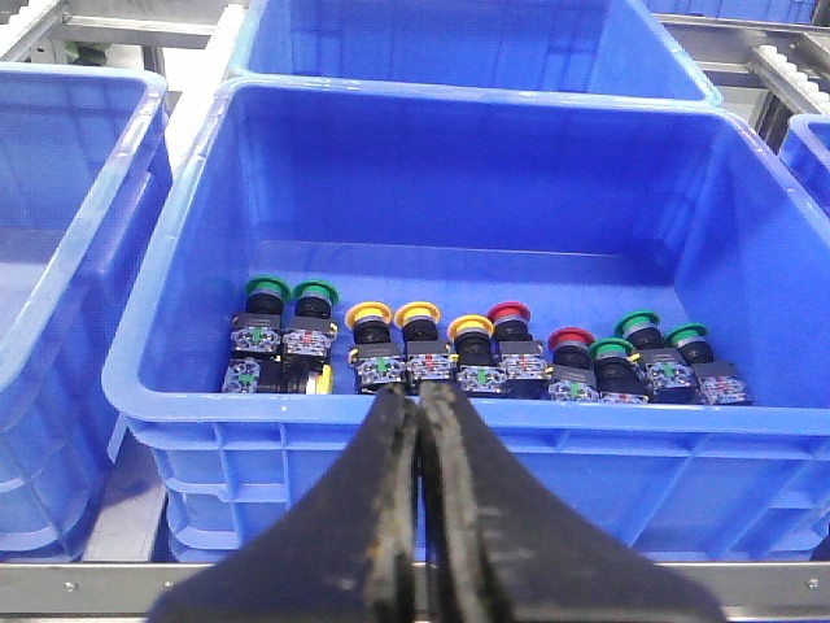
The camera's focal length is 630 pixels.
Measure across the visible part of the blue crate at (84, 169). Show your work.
Physical size ≈ 33.7 cm
Opposite edges: (85, 69), (85, 536)
Apparent size = 536 - 69 = 467 px
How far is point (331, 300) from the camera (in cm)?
52.6
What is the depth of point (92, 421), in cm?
38.3
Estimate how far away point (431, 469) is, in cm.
9.9
